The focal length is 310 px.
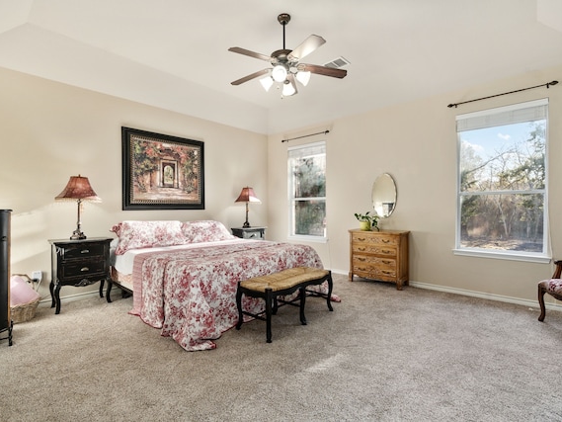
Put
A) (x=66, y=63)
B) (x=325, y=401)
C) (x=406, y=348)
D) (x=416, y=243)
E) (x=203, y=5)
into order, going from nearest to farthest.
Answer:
1. (x=325, y=401)
2. (x=406, y=348)
3. (x=203, y=5)
4. (x=66, y=63)
5. (x=416, y=243)

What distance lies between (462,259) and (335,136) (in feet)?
8.94

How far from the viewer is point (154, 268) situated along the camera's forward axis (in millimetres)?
2958

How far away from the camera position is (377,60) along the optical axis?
4097mm

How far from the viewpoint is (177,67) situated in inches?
168

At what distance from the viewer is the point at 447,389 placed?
1.94m

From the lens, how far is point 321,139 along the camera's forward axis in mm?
5546

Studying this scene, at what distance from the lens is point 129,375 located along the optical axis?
206 centimetres

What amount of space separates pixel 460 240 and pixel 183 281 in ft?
12.0

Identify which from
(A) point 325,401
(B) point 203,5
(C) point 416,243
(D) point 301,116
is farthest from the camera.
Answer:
(D) point 301,116

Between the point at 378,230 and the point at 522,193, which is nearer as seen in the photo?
the point at 522,193

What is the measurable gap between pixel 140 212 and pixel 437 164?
425 centimetres

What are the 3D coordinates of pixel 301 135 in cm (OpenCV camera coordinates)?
(38, -142, 580)

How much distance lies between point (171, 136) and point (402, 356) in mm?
4166

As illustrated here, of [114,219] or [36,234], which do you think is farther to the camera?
[114,219]

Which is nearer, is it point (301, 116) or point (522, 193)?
point (522, 193)

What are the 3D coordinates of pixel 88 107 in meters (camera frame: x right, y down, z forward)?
(-2.48, -1.34, 3.87)

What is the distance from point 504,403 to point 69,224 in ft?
14.7

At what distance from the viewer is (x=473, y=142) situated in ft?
13.5

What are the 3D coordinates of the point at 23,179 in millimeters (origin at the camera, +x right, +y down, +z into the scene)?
(-2922, -358, 3380)

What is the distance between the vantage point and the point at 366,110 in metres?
4.97

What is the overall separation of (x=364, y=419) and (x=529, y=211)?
11.3ft

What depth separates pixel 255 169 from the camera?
20.0 ft
